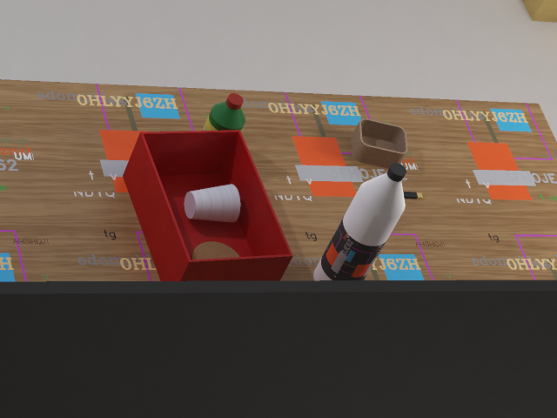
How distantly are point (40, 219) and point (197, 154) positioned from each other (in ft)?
1.10

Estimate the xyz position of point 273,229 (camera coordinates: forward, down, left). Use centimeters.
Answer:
(320.7, 3.6, 0.9)

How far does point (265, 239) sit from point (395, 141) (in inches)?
19.50

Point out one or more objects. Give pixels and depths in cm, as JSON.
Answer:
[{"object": "cup", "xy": [213, 204], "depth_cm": 325.9}, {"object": "bottle", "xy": [364, 228], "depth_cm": 315.6}]

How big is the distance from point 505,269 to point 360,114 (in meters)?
0.44

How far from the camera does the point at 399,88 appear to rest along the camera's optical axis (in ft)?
15.47

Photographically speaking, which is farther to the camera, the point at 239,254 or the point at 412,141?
the point at 412,141

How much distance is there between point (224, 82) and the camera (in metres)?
4.51

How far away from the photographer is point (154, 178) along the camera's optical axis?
10.443 feet

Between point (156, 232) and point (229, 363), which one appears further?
point (156, 232)

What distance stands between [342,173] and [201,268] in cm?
52.6

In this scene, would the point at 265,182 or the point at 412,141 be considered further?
the point at 412,141

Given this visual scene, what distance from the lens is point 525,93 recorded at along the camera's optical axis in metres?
4.88

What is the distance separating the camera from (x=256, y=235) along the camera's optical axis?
10.731ft

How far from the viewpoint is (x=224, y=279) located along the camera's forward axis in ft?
10.30

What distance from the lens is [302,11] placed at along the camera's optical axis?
479.4cm

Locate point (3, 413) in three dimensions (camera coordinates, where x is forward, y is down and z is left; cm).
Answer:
(250.5, 28.4, 38.4)

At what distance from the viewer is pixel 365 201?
3131mm
